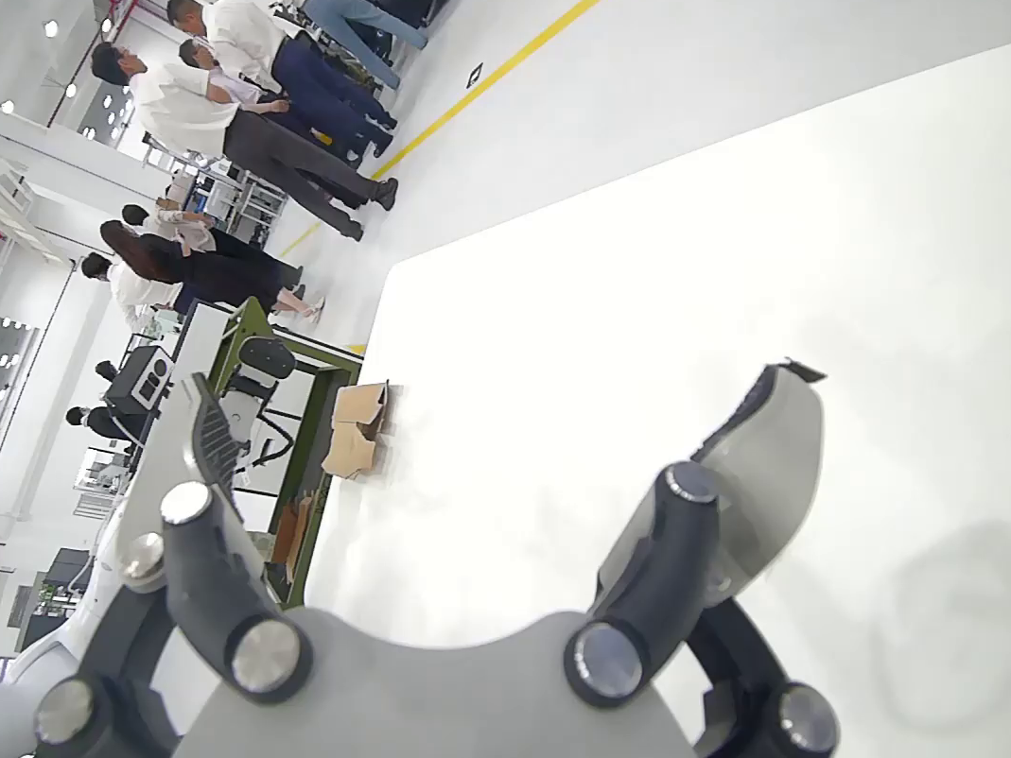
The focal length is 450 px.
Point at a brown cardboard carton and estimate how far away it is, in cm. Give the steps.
Pixel: (360, 407)
Endpoints: (345, 476), (364, 386)
Span in the image = sqrt((364 - 345)^2 + (476 - 386)^2) = 92 px
Actual span: about 13.5 cm
Distance from the camera = focal length * actual span / span in the image = 450 * 13.5 / 92 = 66.0 cm
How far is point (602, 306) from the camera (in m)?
0.402
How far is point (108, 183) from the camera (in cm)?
433.8
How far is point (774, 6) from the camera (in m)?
1.039
